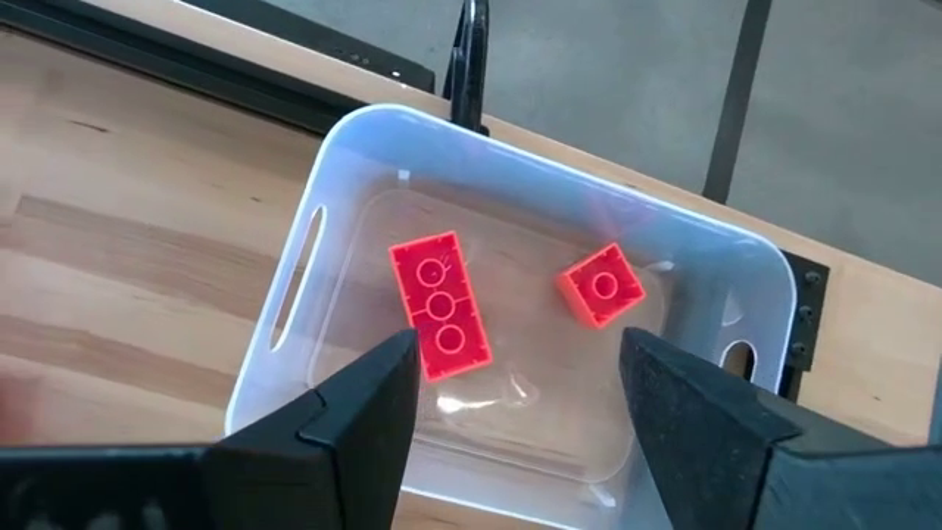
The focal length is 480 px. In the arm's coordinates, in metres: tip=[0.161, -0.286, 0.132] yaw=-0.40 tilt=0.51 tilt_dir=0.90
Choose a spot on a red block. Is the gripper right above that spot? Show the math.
Red block: pixel (439, 302)
Going straight down, the gripper lands at: (465, 337)
Offset right in the picture ≈ -0.013 m
Offset up in the picture ≈ 0.016 m
Picture right, in the arm's axes = (cos(yaw), sin(yaw)) = (cos(-0.40), sin(-0.40)) = (0.921, -0.389)
Picture up, in the arm's axes = (-sin(yaw), cos(yaw)) = (0.389, 0.921)
Move = offset right × picture right + offset up × picture up = -0.013 × (0.921, -0.389) + 0.016 × (0.389, 0.921) = (-0.006, 0.020) m
Target = tip + move = (0.161, -0.286) + (-0.006, 0.020) = (0.155, -0.266) m
Distance to move = √((-0.006)² + 0.020²) = 0.021 m
Lined up (within 0.02 m)? 0.021 ≥ 0.02, so no
